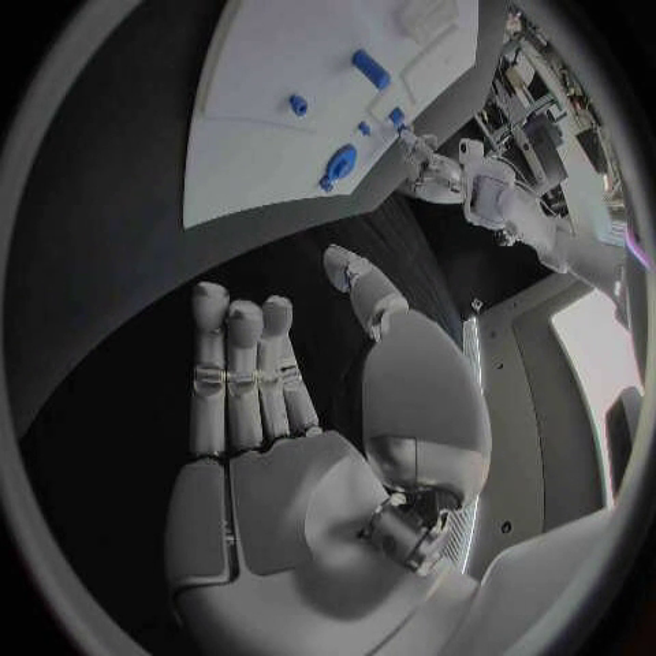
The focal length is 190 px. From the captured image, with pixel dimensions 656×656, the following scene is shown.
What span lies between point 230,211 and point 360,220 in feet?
4.49

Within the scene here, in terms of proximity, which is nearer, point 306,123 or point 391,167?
point 306,123

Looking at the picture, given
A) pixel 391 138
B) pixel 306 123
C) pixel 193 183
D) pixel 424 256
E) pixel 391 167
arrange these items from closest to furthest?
1. pixel 193 183
2. pixel 306 123
3. pixel 391 138
4. pixel 391 167
5. pixel 424 256

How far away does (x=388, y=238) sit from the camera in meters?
1.66

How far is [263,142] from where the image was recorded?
5.85 inches

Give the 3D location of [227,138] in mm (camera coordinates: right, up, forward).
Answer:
(-85, 134, 116)

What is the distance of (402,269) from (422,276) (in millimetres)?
568

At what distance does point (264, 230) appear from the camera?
0.32 m

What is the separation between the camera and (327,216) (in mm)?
487

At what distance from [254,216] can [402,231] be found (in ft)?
6.71

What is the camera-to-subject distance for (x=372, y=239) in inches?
57.90

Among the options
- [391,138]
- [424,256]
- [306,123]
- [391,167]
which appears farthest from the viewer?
[424,256]

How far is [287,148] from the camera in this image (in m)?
0.18

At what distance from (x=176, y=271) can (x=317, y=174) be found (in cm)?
25.5

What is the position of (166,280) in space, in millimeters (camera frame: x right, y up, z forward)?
(-226, 54, 204)

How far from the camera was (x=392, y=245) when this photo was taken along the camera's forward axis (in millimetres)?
1691

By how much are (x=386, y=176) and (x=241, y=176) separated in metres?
0.51

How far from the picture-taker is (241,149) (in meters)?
0.14

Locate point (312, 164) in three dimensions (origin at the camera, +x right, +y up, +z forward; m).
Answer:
(-0.017, 0.201, 0.240)

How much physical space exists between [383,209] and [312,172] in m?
1.73

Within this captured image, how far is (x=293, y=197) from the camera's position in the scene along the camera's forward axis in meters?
0.29

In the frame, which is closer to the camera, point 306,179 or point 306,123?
point 306,123
